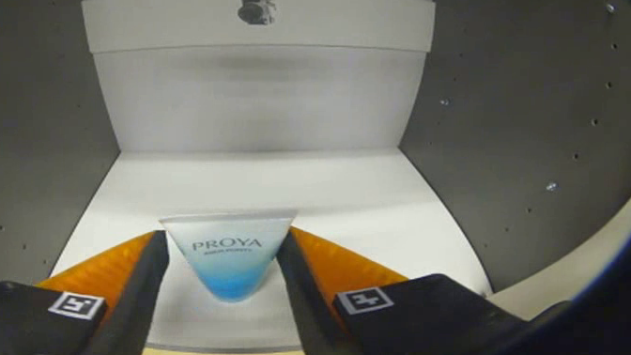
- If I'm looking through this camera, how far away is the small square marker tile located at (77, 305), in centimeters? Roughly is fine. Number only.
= 6
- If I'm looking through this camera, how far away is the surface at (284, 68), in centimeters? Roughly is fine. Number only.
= 31
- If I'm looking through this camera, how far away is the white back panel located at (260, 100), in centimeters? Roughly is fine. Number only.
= 34
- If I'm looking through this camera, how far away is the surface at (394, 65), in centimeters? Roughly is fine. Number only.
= 34
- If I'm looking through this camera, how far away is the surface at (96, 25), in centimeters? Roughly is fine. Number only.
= 22
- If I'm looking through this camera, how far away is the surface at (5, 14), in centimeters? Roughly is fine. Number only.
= 10
